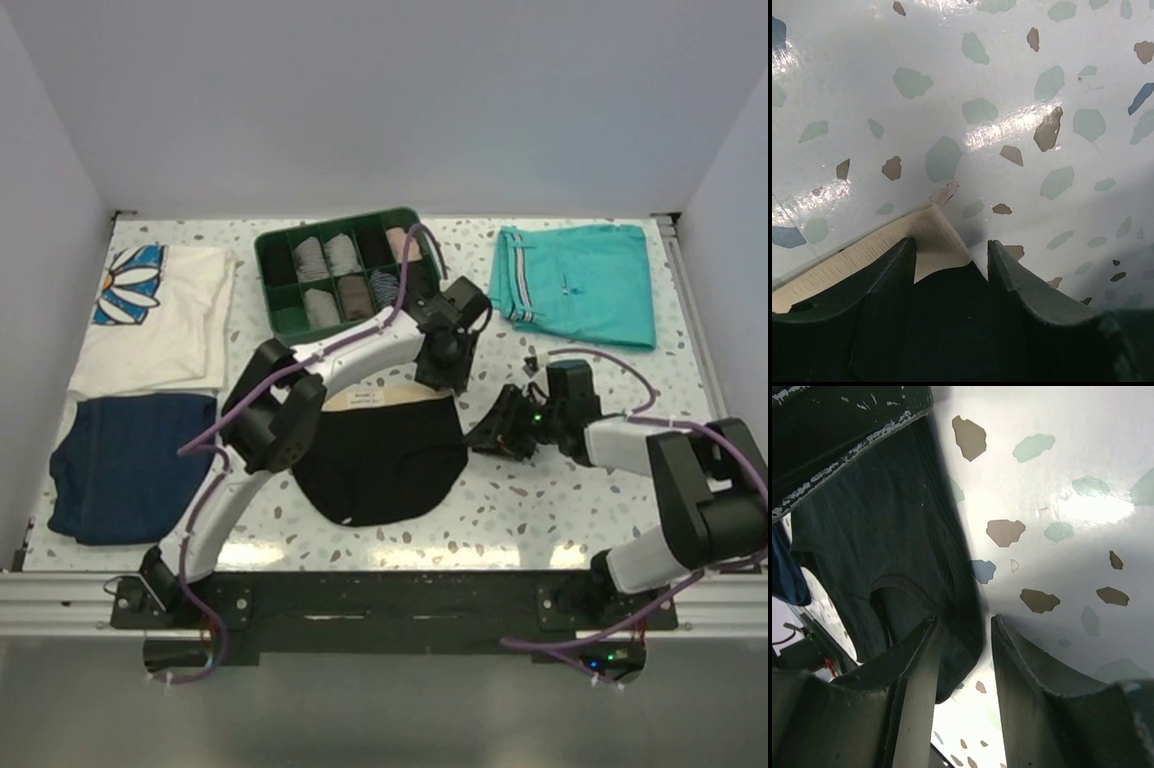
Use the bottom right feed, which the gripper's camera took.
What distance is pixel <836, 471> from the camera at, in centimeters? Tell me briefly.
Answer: Pixel <836, 471> appears at a camera distance of 9.9 cm.
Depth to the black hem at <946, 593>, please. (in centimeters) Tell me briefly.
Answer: The distance between the lens and the black hem at <946, 593> is 16.4 cm.
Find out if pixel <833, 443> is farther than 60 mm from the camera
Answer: yes
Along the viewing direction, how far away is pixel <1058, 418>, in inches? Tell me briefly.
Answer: Looking through the camera, pixel <1058, 418> is about 3.6 in away.
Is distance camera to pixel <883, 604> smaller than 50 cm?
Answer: yes
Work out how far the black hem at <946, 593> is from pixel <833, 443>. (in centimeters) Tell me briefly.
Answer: The actual distance between the black hem at <946, 593> and pixel <833, 443> is close to 9.0 cm.
